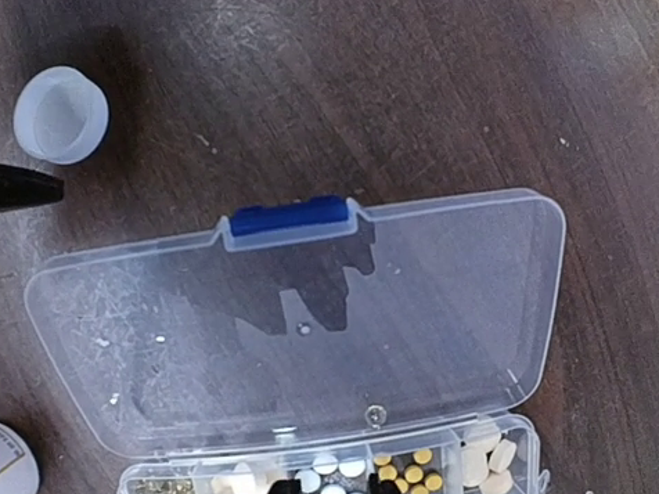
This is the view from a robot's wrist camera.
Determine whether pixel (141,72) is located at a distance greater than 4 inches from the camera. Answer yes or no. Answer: yes
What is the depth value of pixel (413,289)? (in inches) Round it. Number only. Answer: 5
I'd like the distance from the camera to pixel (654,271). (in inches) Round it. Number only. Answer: 6
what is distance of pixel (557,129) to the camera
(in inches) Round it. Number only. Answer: 5
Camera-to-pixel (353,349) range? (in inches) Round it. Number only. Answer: 5
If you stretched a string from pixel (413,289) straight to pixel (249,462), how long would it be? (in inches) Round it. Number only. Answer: 3
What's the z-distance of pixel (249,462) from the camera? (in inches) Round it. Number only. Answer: 5
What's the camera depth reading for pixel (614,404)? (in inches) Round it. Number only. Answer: 6
